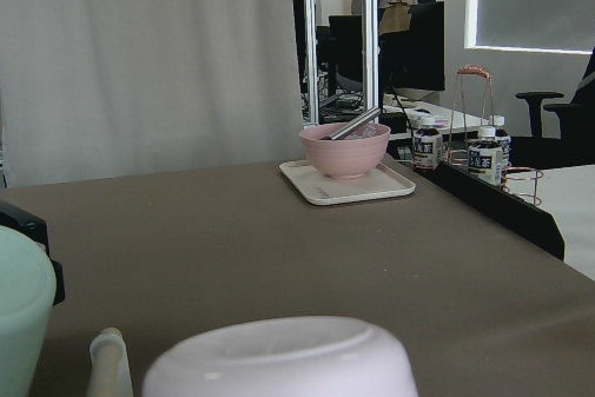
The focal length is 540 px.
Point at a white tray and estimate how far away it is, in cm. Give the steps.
Position in the image: (381, 183)
Edges: (292, 181), (414, 187)
Span in the image = √((414 - 292)² + (187 - 181)²) = 122 px
Real span ≈ 25.4 cm
Depth = focal length · real span / span in the image = 540 · 25.4 / 122 = 112.4 cm
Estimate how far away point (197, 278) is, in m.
0.777
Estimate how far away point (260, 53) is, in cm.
191.9
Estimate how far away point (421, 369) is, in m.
0.543
